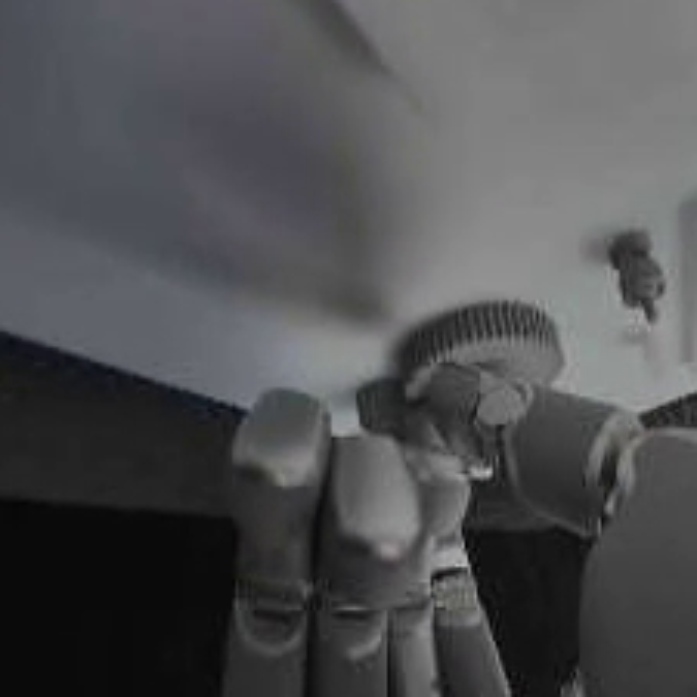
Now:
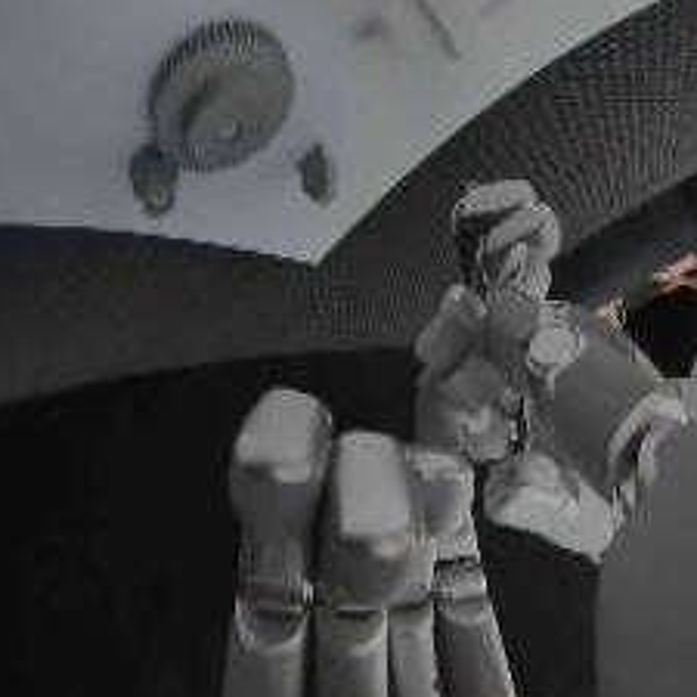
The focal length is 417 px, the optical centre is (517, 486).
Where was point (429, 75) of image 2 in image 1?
[662, 373]
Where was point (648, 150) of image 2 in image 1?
out of view
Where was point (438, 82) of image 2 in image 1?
[665, 377]
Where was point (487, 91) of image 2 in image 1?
[696, 385]
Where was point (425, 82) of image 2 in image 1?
[656, 377]
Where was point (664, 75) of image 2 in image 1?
out of view
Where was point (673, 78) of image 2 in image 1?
out of view
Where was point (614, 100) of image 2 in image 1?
out of view
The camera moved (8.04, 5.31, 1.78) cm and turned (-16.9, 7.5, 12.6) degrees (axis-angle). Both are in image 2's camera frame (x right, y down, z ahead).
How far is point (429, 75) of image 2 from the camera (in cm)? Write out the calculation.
In image 1: (662, 373)
Lens distortion: too large to triangulate
Estimated depth ≈ 18.2 cm
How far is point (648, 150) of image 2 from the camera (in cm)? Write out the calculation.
In image 1: out of view, so can't triangulate
Estimated depth ≈ 40.8 cm
